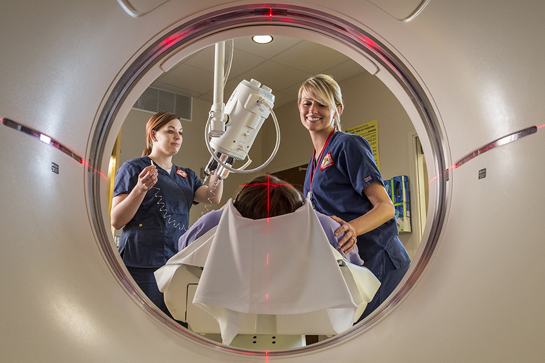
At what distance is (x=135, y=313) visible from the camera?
725mm

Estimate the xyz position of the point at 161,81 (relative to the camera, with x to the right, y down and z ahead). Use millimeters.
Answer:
(-942, -854, 3451)

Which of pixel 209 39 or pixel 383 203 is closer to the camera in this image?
pixel 209 39

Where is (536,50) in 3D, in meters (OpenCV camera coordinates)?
(0.34, -0.17, 0.53)

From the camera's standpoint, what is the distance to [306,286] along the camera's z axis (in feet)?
3.28

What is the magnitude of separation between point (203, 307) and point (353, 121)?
8.41 ft

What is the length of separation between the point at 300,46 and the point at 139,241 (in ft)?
6.60

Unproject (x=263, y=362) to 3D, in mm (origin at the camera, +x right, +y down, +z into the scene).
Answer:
(-17, 344, 769)

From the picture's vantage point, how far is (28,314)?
0.49 m

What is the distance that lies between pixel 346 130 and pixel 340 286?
8.21ft

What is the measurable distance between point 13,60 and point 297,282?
0.76 metres

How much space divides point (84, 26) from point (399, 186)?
262 centimetres

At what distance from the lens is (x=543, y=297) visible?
1.64 ft

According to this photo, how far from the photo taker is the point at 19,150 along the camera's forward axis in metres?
0.53

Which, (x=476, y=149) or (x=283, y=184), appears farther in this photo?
(x=283, y=184)

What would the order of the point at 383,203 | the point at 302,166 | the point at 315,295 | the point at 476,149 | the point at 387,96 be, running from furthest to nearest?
the point at 302,166, the point at 387,96, the point at 383,203, the point at 315,295, the point at 476,149

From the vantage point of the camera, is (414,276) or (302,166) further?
(302,166)

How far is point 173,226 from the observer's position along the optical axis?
1613mm

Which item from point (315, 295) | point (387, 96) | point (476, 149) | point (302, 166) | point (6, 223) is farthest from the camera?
point (302, 166)

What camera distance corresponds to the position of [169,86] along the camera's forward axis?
140 inches

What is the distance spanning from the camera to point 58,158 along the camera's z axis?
2.03 ft

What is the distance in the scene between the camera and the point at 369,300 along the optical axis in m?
1.10

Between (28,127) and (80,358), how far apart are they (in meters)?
0.32
